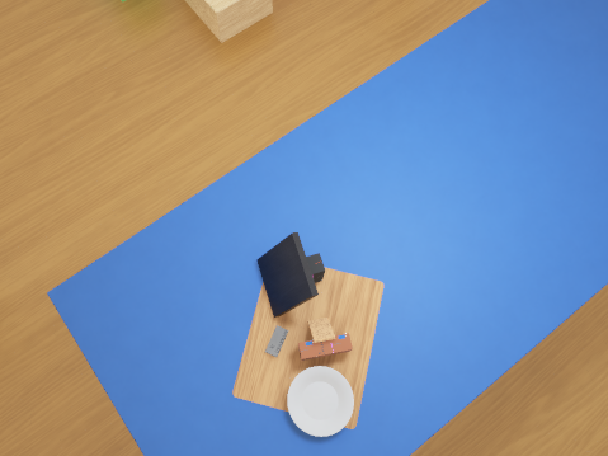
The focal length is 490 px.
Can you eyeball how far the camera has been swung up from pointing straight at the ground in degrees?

19 degrees

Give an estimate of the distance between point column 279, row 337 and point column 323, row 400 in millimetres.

163 mm

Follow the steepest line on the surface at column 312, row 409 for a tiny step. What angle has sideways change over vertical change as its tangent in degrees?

89 degrees

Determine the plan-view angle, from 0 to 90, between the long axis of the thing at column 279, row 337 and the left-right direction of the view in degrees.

66 degrees

